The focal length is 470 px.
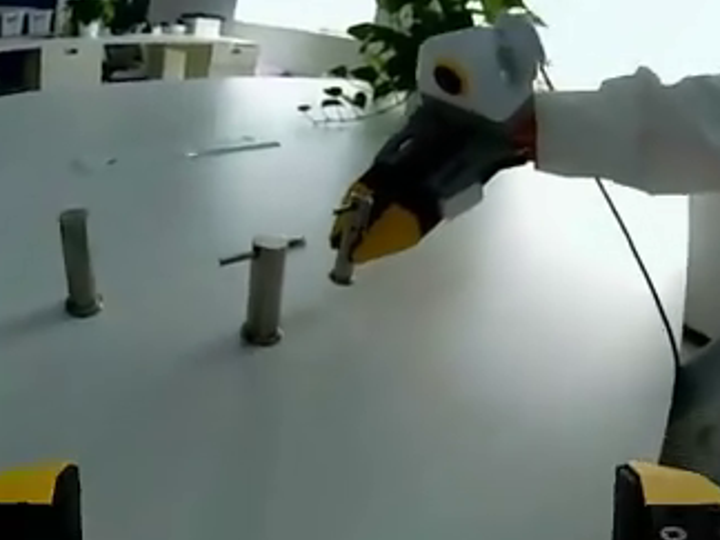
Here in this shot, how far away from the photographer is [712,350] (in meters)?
0.315

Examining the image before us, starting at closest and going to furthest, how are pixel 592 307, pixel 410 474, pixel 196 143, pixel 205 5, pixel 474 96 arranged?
pixel 410 474, pixel 474 96, pixel 592 307, pixel 196 143, pixel 205 5

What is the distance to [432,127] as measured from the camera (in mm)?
331

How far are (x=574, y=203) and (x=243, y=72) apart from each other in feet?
9.850

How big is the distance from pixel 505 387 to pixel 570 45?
252.3cm

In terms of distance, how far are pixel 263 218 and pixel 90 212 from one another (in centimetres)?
16.4

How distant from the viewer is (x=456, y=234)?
0.489 metres

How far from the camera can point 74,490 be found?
0.282ft

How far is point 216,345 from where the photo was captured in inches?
10.42

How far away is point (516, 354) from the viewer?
1.040ft

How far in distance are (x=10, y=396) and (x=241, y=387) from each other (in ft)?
0.419

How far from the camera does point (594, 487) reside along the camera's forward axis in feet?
0.710

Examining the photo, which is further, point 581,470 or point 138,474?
point 581,470

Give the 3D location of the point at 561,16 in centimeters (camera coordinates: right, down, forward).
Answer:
(111.8, -138.4, 215.5)

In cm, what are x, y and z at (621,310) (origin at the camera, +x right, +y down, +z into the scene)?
(25.8, 3.9, 41.4)

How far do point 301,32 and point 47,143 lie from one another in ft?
11.082

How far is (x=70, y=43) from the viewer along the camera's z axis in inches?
86.60

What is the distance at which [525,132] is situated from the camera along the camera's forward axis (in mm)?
313

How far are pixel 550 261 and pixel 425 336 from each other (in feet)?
0.785

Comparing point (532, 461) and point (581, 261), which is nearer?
point (532, 461)

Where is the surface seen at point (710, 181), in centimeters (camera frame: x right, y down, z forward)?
(27.0, -6.8, 28.6)

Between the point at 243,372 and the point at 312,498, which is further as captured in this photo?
the point at 243,372

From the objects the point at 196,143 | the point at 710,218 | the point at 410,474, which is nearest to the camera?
the point at 410,474
